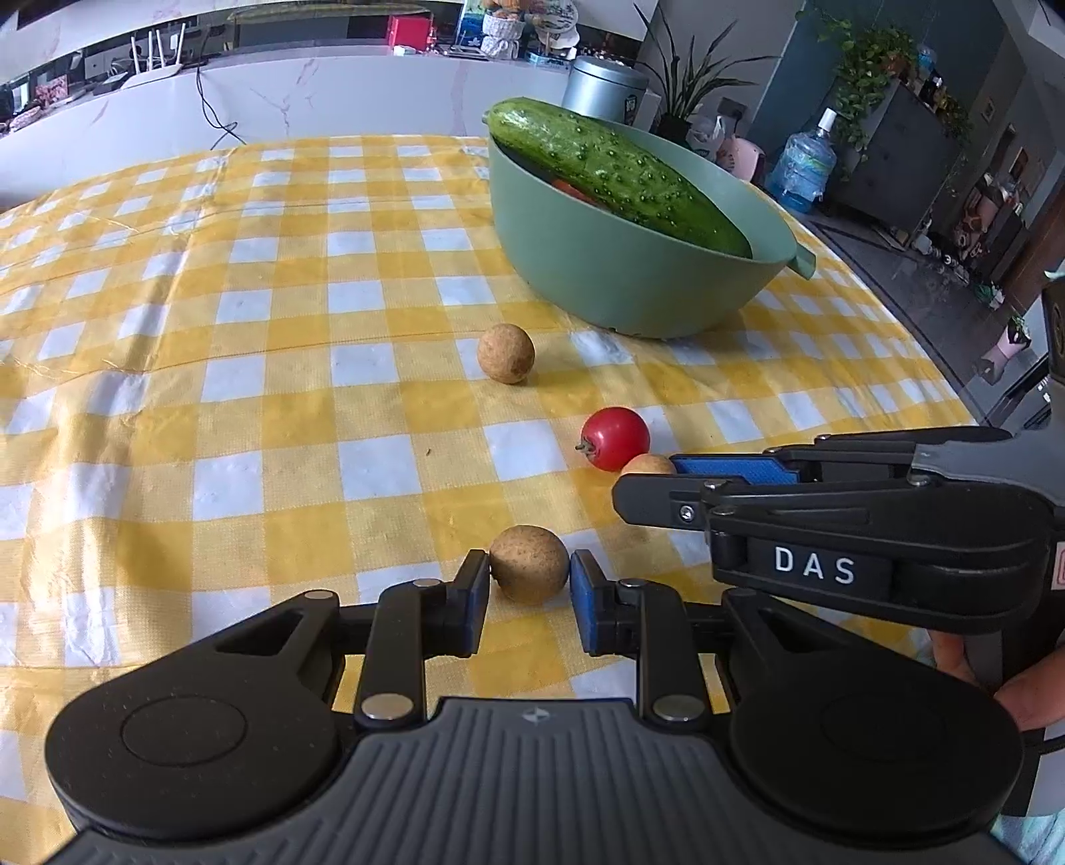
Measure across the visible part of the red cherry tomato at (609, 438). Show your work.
Actual span ≈ 2.9 cm
Endpoints: (585, 455), (642, 418)
Span in pixels = √((642 − 585)² + (455 − 418)²) = 68 px
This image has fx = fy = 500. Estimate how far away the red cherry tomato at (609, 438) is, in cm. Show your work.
Depth = focal length × actual span / span in pixels = 500 × 2.9 / 68 = 21.3 cm
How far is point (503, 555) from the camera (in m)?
0.15
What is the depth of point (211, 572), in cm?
14.6
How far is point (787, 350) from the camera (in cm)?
32.2
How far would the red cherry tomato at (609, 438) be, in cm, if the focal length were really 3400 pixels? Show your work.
Depth = focal length × actual span / span in pixels = 3400 × 2.9 / 68 = 145.0 cm
